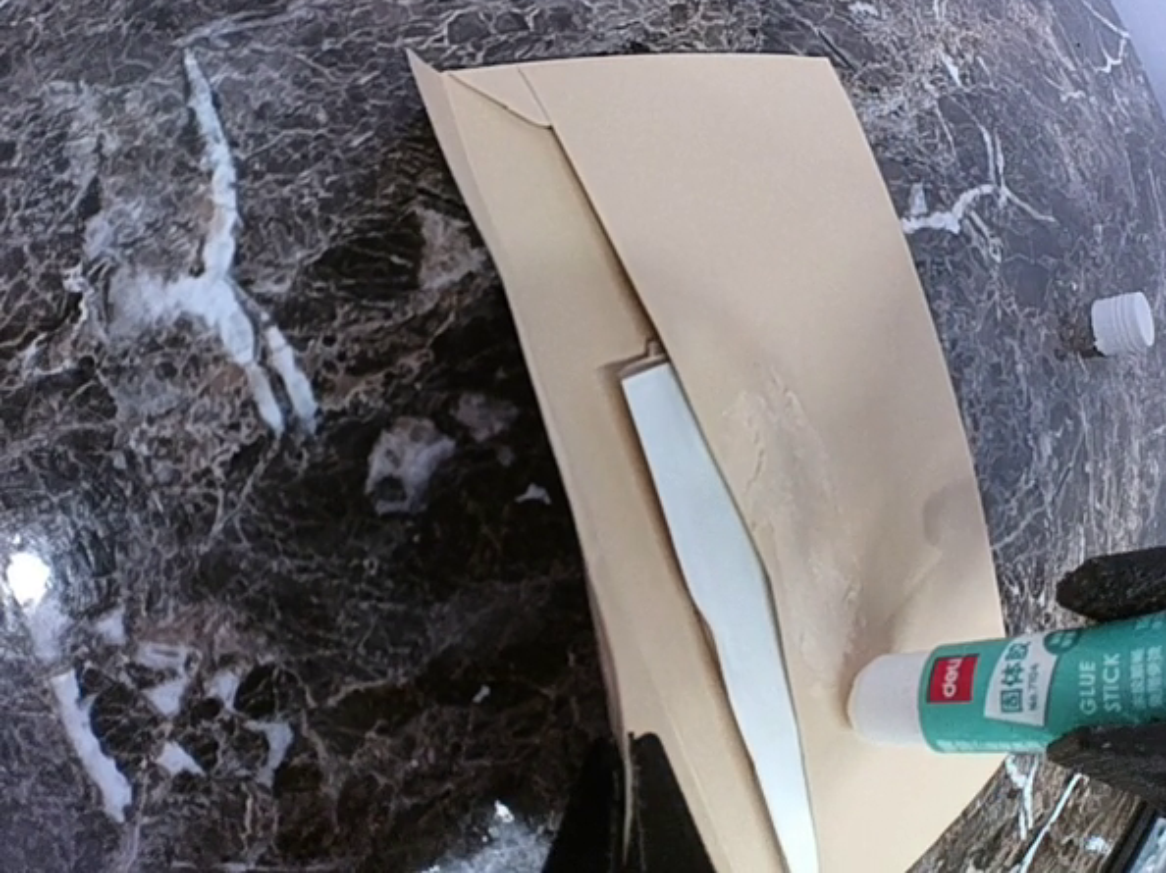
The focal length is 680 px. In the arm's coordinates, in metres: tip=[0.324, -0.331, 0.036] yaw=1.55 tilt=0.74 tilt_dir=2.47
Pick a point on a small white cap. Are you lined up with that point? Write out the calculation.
Small white cap: at (1123, 324)
Spot straight below the gripper: (569, 724)
Gap right in the picture ≈ 0.233 m
Gap up in the picture ≈ 0.100 m
Picture right, in the arm's axes = (cos(yaw), sin(yaw)) = (cos(1.55), sin(1.55)) = (0.021, 1.000)
Picture up, in the arm's axes = (-sin(yaw), cos(yaw)) = (-1.000, 0.021)
Move = gap right × picture right + gap up × picture up = 0.233 × (0.021, 1.000) + 0.100 × (-1.000, 0.021) = (-0.095, 0.235) m
Target = tip + move = (0.324, -0.331) + (-0.095, 0.235) = (0.229, -0.096) m
Distance to move = √((-0.095)² + 0.235²) = 0.253 m
Lined up (within 0.02 m)? 0.253 ≥ 0.02, so no
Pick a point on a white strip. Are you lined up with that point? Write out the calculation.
White strip: at (727, 579)
Spot straight below the gripper: (569, 724)
Gap right in the picture ≈ 0.031 m
Gap up in the picture ≈ 0.025 m
Picture right, in the arm's axes = (cos(yaw), sin(yaw)) = (cos(1.55), sin(1.55)) = (0.021, 1.000)
Picture up, in the arm's axes = (-sin(yaw), cos(yaw)) = (-1.000, 0.021)
Move = gap right × picture right + gap up × picture up = 0.031 × (0.021, 1.000) + 0.025 × (-1.000, 0.021) = (-0.024, 0.032) m
Target = tip + move = (0.324, -0.331) + (-0.024, 0.032) = (0.300, -0.299) m
Distance to move = √((-0.024)² + 0.032²) = 0.040 m
Lined up (within 0.02 m)? 0.040 ≥ 0.02, so no
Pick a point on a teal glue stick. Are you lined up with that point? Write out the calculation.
Teal glue stick: at (1009, 695)
Spot straight below the gripper: (569, 724)
Gap right in the picture ≈ 0.063 m
Gap up in the picture ≈ 0.002 m
Picture right, in the arm's axes = (cos(yaw), sin(yaw)) = (cos(1.55), sin(1.55)) = (0.021, 1.000)
Picture up, in the arm's axes = (-sin(yaw), cos(yaw)) = (-1.000, 0.021)
Move = gap right × picture right + gap up × picture up = 0.063 × (0.021, 1.000) + 0.002 × (-1.000, 0.021) = (-0.001, 0.063) m
Target = tip + move = (0.324, -0.331) + (-0.001, 0.063) = (0.323, -0.268) m
Distance to move = √((-0.001)² + 0.063²) = 0.063 m
Lined up (within 0.02 m)? 0.063 ≥ 0.02, so no
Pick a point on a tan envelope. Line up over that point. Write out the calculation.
Tan envelope: at (691, 205)
Spot straight below the gripper: (569, 724)
Gap right in the picture ≈ 0.026 m
Gap up in the picture ≈ 0.100 m
Picture right, in the arm's axes = (cos(yaw), sin(yaw)) = (cos(1.55), sin(1.55)) = (0.021, 1.000)
Picture up, in the arm's axes = (-sin(yaw), cos(yaw)) = (-1.000, 0.021)
Move = gap right × picture right + gap up × picture up = 0.026 × (0.021, 1.000) + 0.100 × (-1.000, 0.021) = (-0.099, 0.028) m
Target = tip + move = (0.324, -0.331) + (-0.099, 0.028) = (0.225, -0.303) m
Distance to move = √((-0.099)² + 0.028²) = 0.103 m
Lined up before moving (within 0.02 m)? 0.103 ≥ 0.02, so no
